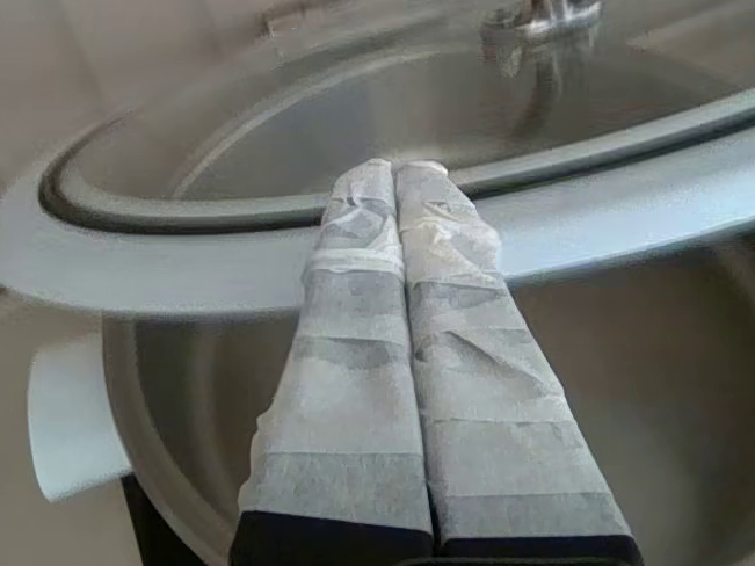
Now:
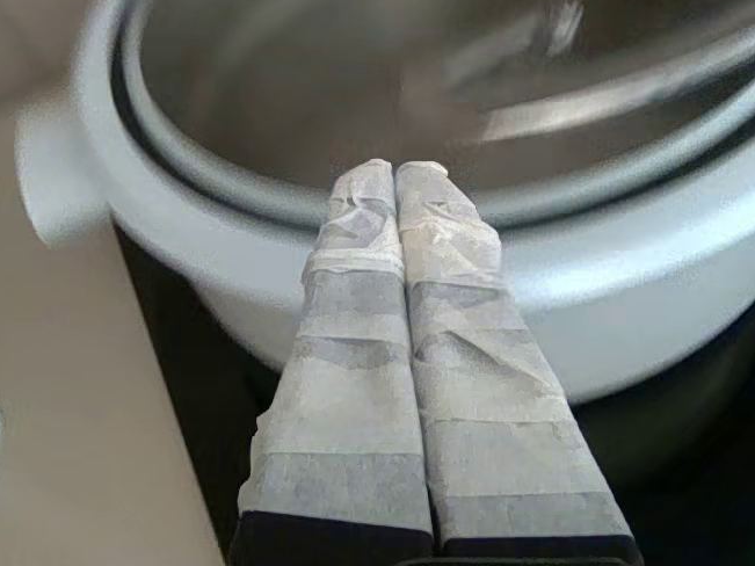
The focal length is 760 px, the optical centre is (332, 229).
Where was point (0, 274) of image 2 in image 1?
out of view
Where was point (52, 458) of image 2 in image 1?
out of view
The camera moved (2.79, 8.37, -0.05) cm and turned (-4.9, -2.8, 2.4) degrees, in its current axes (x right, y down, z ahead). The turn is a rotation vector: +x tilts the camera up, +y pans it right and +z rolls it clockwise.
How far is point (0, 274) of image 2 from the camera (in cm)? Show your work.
Same point in image 1: out of view, so can't triangulate
Depth by eye ≈ 43.2 cm
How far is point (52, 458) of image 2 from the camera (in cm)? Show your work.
Same point in image 1: out of view, so can't triangulate
Depth by eye ≈ 35.4 cm
